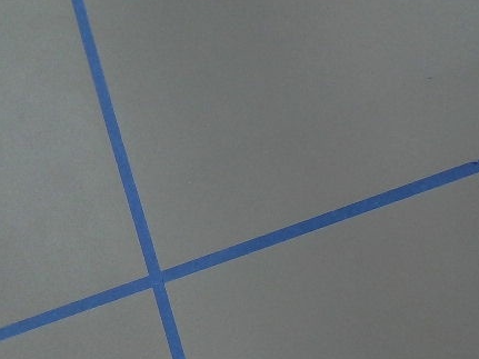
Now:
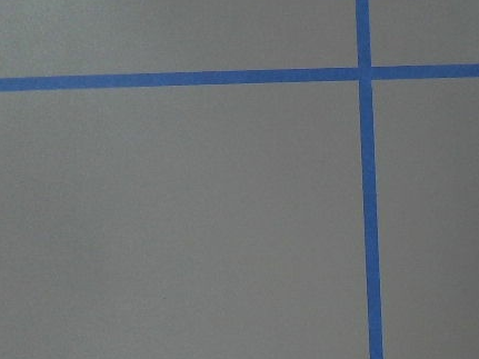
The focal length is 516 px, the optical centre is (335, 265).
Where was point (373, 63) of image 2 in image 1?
[162, 268]
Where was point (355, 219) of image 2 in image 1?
out of view
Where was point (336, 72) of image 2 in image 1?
[135, 284]
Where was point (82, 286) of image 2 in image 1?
out of view
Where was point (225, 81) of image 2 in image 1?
[43, 321]
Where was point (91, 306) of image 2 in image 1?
out of view
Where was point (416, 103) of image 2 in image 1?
[212, 290]
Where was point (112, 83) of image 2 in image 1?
out of view
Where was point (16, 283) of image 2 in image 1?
out of view
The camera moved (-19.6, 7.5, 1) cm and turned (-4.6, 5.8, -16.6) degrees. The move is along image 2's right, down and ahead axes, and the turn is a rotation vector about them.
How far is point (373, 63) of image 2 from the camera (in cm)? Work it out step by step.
Same point in image 1: (162, 268)
Lens distortion: small
With the camera's turn undone = (162, 268) rotated by (4.6, -5.8, 16.6) degrees = (114, 167)
Disparity in x = 114 - 373 = -259 px
Pixels from centre = 114 - 335 = -221 px
Depth = (focal length · move right - pixels from centre · move ahead) / disparity = (516 · (-19.6) - (-221) · 1) / (-259) = (-10113.6 - (-221)) / (-259) = -9892.6 / (-259) = 38.2 cm
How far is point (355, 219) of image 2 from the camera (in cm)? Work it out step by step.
Same point in image 1: out of view, so can't triangulate
Depth ≈ 38.5 cm
